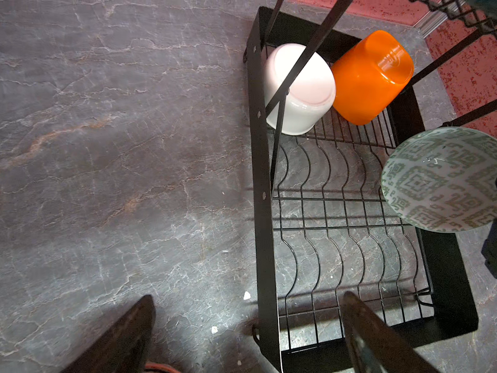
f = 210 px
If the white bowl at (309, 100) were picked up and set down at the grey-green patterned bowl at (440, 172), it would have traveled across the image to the right.
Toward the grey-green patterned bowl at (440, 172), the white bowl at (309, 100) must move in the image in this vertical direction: down.
